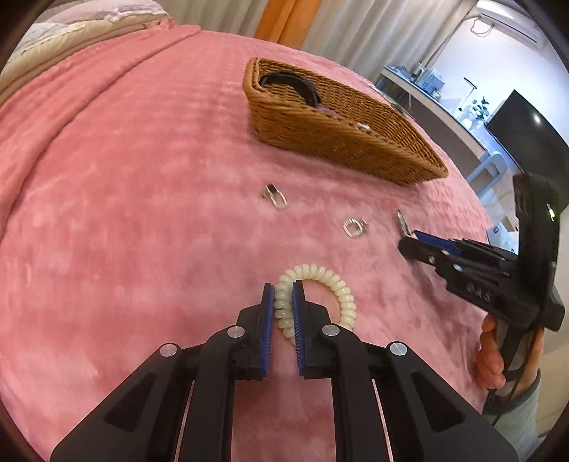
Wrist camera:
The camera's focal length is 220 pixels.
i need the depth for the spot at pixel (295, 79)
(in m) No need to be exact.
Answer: 0.18 metres
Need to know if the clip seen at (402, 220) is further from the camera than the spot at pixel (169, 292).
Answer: Yes
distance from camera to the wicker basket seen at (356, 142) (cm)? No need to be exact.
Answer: 20 centimetres
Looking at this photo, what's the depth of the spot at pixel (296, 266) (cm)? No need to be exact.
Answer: 14 centimetres
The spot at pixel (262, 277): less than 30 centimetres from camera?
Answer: Yes
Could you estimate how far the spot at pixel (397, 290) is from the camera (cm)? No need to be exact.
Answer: 16 centimetres
